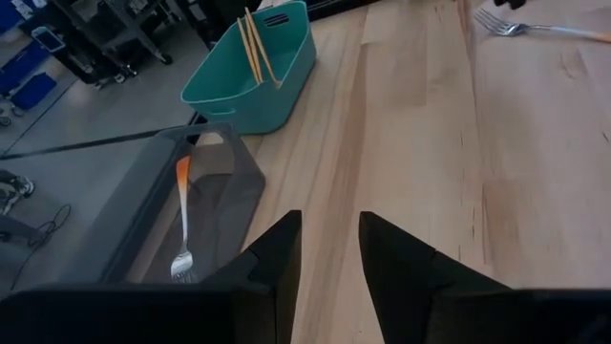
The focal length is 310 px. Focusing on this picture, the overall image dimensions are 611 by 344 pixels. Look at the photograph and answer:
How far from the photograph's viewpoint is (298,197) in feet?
1.09

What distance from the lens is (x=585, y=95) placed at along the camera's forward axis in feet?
0.88

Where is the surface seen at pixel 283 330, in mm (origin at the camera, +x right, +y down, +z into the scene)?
(-6, 36, 70)

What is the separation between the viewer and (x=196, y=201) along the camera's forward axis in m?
0.37

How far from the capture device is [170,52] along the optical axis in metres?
3.49

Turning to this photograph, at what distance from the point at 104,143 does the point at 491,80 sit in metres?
3.16

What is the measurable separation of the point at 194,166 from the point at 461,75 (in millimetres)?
340

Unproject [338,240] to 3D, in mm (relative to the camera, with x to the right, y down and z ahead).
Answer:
(28, 60, 284)

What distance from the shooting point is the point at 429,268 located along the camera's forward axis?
6.6 centimetres

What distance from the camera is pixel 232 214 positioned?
31.4 centimetres

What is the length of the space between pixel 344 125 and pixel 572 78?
221 millimetres

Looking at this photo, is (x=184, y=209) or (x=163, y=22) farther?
(x=163, y=22)

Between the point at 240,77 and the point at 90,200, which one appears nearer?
the point at 240,77

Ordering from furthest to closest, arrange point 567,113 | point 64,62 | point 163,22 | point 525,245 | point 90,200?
1. point 163,22
2. point 64,62
3. point 90,200
4. point 567,113
5. point 525,245

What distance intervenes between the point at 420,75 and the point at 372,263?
1.089 ft

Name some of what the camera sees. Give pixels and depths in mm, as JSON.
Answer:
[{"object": "orange-handled fork", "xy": [184, 203], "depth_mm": 350}]

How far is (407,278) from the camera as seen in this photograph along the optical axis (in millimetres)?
69

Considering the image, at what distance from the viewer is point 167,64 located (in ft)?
10.80
